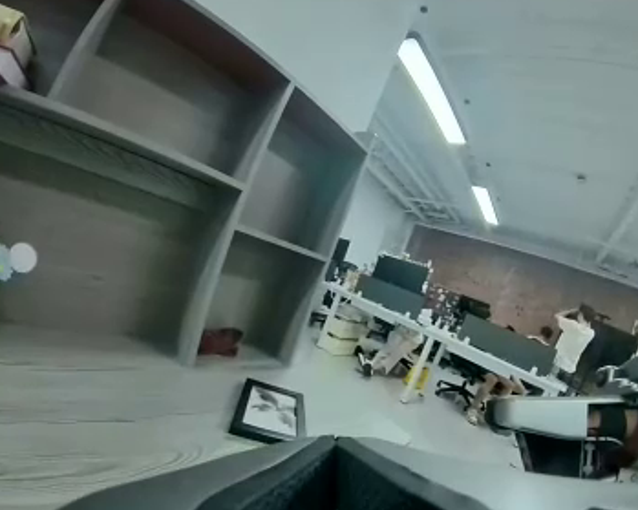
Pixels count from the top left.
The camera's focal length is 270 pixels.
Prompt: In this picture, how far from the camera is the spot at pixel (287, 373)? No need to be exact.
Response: Looking through the camera, the spot at pixel (287, 373) is about 0.59 m away.

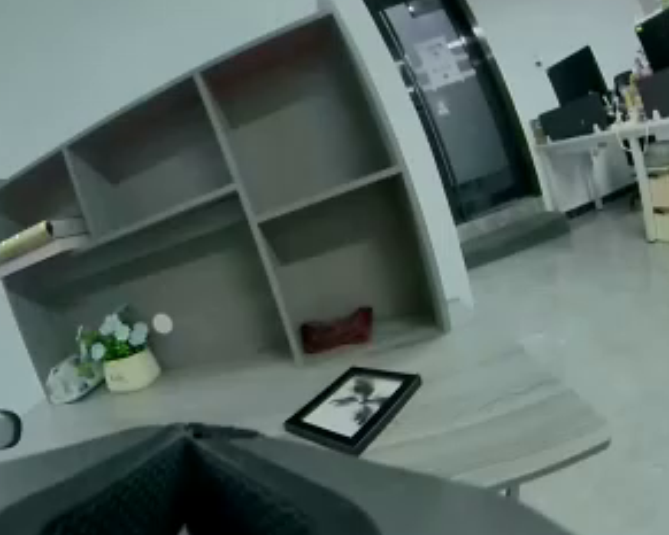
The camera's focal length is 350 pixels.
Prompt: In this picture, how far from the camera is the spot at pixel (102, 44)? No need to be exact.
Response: Looking through the camera, the spot at pixel (102, 44) is about 0.59 m away.

